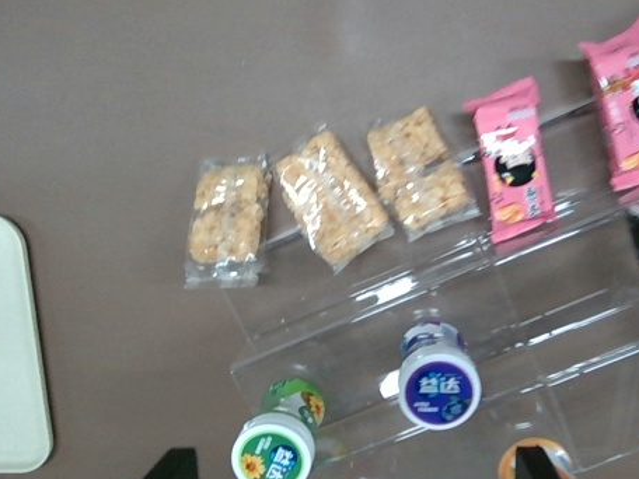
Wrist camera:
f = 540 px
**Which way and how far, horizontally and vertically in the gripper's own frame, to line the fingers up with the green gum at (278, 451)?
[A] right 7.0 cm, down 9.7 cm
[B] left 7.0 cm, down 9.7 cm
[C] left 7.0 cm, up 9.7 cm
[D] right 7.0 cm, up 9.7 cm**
B

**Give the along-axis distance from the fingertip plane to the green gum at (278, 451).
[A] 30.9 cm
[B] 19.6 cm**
B

